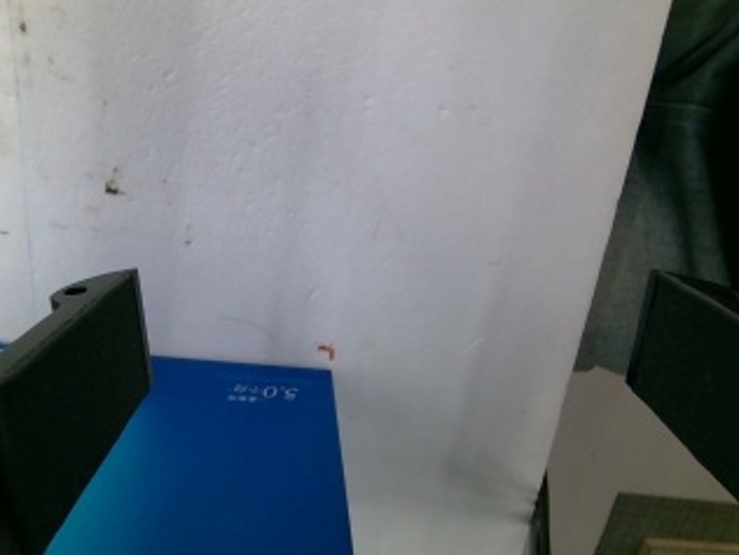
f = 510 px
**Question:** What's the camera depth reading for the blue box at (199, 462)?
A. 19.3 cm
B. 4.7 cm
C. 9.5 cm
D. 2.3 cm
**Answer:** A

**Question:** How far into the scene is the point at (349, 29), counting from the camera?
A. 47.6 cm
B. 23.0 cm
C. 11.1 cm
**Answer:** B

**Question:** which of the point at (639, 481) and the point at (68, 165) does the camera see from farther away
A. the point at (639, 481)
B. the point at (68, 165)
**Answer:** A

